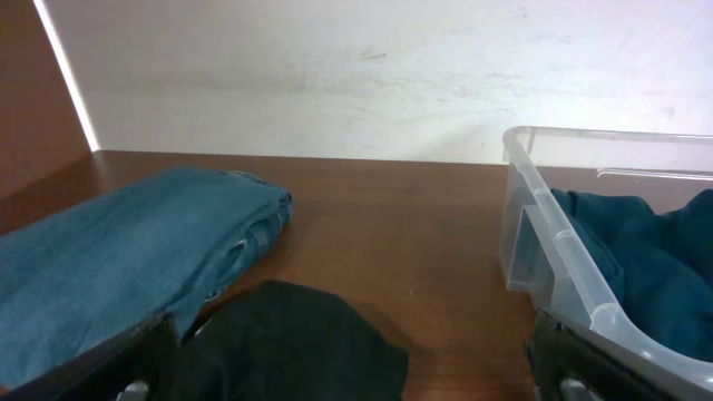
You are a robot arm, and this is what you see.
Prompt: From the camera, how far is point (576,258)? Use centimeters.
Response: 18.3 centimeters.

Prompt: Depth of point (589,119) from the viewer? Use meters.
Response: 0.562 meters.

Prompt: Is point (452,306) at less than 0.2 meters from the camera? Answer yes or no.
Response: No.

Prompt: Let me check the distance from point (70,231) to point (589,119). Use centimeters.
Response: 69.8 centimeters.

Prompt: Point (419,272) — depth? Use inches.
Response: 14.8 inches.

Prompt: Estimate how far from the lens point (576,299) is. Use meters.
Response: 0.170 meters.

